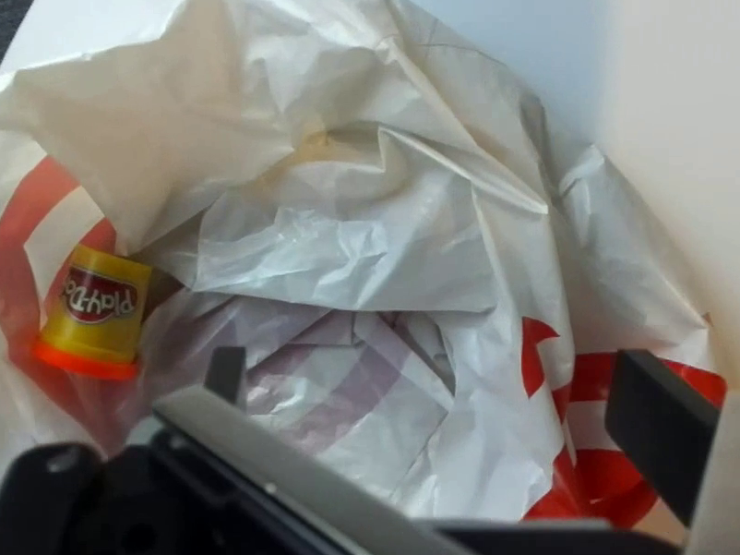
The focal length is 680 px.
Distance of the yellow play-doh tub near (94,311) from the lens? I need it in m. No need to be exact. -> 0.31 metres
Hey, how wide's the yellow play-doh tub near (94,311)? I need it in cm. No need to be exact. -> 4 centimetres
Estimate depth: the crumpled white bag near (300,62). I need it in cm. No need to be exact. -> 27 centimetres
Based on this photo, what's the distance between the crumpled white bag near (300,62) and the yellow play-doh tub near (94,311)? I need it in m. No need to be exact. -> 0.15 metres
